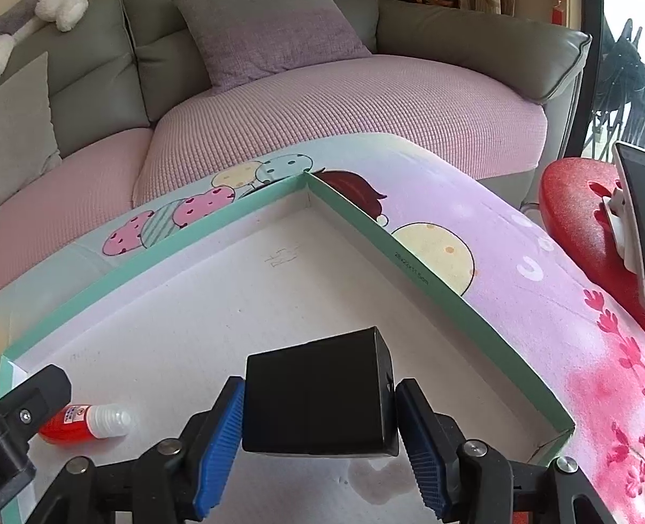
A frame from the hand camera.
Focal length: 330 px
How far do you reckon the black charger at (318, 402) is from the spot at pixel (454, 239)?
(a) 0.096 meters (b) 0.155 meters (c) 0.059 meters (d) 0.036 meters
b
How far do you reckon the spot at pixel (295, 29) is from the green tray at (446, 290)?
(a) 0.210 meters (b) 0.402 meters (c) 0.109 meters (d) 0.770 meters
d
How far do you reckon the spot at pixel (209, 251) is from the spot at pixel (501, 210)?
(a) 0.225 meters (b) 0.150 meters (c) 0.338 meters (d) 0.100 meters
a
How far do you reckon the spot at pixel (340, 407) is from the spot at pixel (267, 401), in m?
0.027 meters
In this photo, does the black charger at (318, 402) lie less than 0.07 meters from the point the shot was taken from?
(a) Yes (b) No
b
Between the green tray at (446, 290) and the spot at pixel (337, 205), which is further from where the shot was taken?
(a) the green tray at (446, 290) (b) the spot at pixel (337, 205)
b
